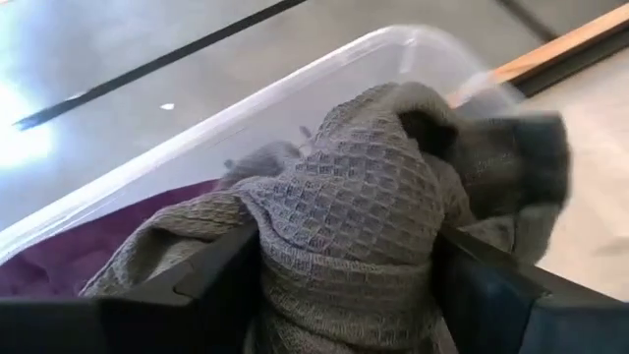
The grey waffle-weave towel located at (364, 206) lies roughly 1.2 inches from the fingertips.
